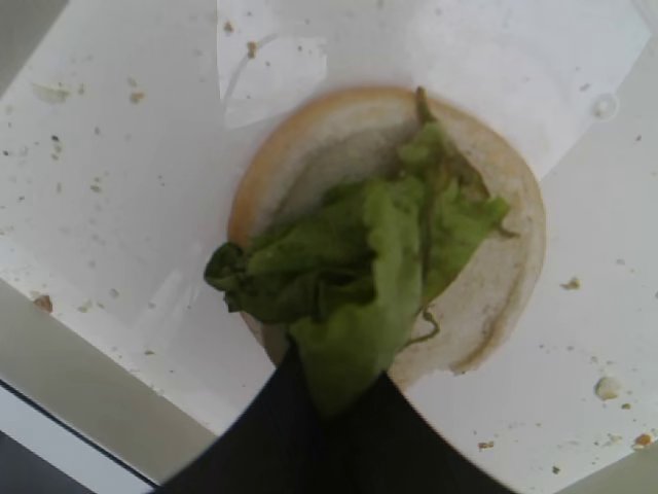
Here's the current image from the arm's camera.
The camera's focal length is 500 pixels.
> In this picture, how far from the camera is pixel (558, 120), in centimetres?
~13.7 centimetres
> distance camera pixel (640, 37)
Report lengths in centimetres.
~12.7 centimetres
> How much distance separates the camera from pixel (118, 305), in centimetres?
~17.0 centimetres
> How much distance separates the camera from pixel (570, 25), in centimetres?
~12.7 centimetres
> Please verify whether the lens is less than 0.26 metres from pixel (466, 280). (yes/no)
yes
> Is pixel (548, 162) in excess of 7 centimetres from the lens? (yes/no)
yes
